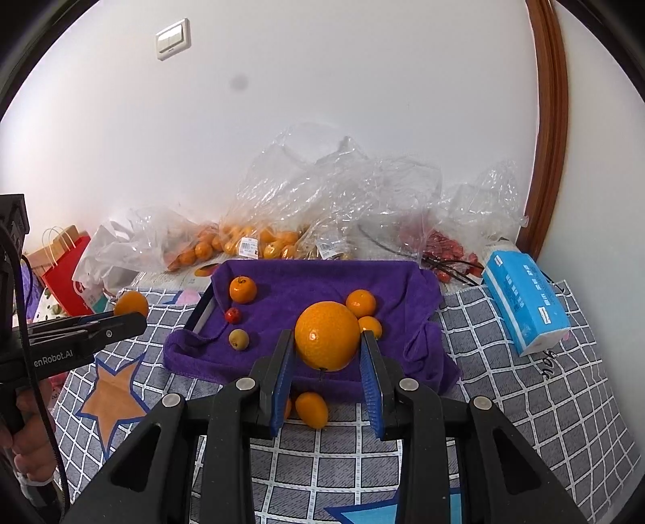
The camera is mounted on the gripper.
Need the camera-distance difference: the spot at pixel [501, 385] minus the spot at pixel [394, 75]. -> -0.114 metres.
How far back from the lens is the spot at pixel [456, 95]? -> 0.333 metres.
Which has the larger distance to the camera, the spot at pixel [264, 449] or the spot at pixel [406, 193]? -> The spot at pixel [406, 193].
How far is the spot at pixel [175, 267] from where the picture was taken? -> 0.466 metres.
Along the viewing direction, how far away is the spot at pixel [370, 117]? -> 0.390 metres.
